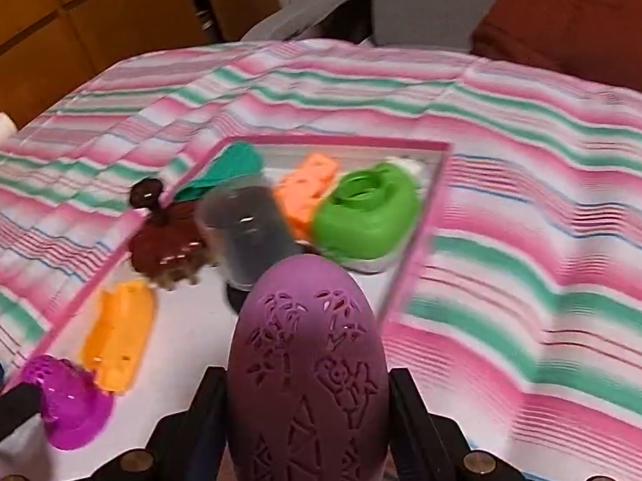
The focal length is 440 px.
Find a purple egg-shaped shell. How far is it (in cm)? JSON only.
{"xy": [309, 399], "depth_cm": 10.0}
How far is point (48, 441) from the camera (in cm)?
20.8
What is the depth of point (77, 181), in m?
0.42
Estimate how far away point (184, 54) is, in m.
0.63
